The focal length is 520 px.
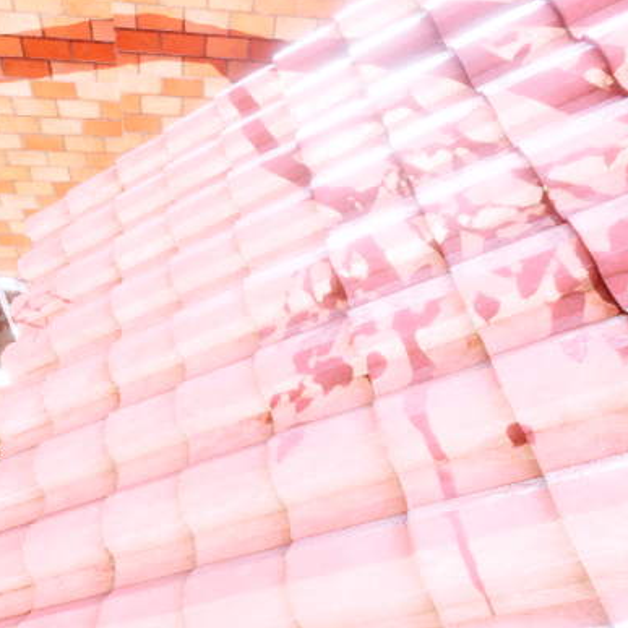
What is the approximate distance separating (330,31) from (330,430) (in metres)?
2.25

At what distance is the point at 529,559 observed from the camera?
4.43ft

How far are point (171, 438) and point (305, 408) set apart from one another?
602mm

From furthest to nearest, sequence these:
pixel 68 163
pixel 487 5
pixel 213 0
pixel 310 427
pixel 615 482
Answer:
pixel 68 163 > pixel 213 0 > pixel 487 5 > pixel 310 427 > pixel 615 482

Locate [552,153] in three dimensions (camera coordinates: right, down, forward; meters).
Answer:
(0.79, -0.53, 1.93)

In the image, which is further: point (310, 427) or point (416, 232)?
point (416, 232)

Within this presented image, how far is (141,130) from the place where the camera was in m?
3.33

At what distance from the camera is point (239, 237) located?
94.9 inches

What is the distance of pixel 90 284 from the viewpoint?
9.34 ft

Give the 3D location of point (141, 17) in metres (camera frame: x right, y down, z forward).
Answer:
(-0.94, -1.59, 2.85)

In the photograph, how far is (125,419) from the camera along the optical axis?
6.99 ft

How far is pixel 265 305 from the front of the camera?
2156mm

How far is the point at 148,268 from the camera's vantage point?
108 inches

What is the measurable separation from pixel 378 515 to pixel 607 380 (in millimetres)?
743

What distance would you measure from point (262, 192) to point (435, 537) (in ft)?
5.87

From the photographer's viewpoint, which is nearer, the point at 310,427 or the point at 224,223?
the point at 310,427

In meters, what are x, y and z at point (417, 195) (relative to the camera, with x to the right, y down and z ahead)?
(0.38, -0.44, 2.10)

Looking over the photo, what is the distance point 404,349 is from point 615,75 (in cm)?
125

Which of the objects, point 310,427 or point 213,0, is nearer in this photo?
point 310,427

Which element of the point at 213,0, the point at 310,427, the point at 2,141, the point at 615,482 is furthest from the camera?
the point at 2,141

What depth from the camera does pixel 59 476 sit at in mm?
2173

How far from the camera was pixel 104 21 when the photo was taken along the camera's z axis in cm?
282

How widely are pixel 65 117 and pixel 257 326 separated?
6.71 feet
